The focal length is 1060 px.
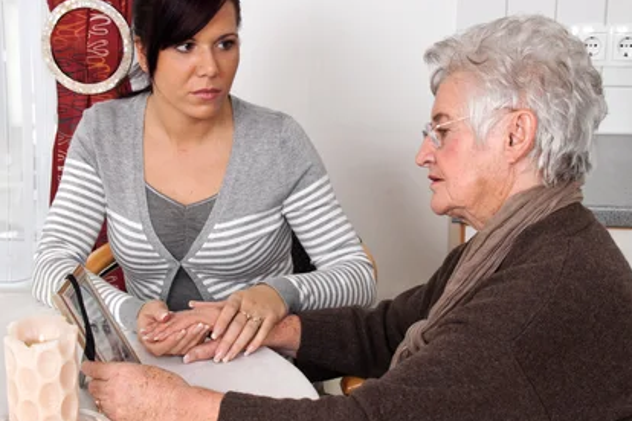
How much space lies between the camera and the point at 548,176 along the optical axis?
4.78 feet

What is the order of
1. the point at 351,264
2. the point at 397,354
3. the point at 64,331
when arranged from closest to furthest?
the point at 64,331 → the point at 397,354 → the point at 351,264

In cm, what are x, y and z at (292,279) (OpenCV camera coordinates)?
(-4, 12, 182)

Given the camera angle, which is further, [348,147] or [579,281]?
[348,147]

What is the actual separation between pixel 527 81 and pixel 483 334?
1.21ft

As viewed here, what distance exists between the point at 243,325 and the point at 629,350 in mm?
578

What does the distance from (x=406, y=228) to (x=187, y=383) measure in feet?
5.17

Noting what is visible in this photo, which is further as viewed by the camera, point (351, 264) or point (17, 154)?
point (17, 154)

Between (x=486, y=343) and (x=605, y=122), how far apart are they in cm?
168

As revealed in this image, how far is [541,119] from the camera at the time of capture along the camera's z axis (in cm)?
143

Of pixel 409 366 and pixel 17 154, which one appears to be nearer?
pixel 409 366

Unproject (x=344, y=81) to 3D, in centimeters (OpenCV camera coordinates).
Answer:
(7, -34, 278)

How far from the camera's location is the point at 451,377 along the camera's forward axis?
4.11ft

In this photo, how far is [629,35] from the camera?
273cm

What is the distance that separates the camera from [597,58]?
9.05 feet

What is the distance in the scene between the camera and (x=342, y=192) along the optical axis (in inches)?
112

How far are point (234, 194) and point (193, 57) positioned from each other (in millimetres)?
263

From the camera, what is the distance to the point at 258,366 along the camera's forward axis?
1534 mm

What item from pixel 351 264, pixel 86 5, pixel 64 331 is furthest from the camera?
pixel 86 5

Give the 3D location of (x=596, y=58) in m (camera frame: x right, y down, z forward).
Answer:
(0.72, -0.39, 2.76)

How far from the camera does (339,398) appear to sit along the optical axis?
1272 millimetres

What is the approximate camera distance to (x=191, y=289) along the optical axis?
2017 millimetres

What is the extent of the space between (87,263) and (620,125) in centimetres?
148
